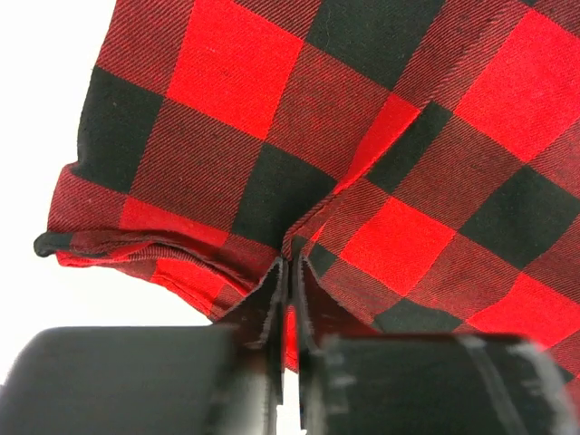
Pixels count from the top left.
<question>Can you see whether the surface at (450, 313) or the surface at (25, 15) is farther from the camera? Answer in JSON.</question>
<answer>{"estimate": "surface at (450, 313)"}</answer>
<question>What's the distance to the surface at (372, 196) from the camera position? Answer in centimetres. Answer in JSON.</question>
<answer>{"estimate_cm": 15.9}</answer>
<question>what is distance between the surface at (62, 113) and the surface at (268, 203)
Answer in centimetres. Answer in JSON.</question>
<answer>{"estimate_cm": 10.5}</answer>
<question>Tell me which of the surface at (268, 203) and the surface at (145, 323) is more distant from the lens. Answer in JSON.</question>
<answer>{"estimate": "surface at (145, 323)"}</answer>
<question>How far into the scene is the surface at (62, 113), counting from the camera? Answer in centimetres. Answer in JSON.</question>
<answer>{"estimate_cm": 16.3}</answer>
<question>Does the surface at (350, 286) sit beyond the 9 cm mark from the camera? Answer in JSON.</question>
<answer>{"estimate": true}</answer>
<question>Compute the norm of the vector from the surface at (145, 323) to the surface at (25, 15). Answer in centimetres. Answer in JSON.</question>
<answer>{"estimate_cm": 16.6}</answer>
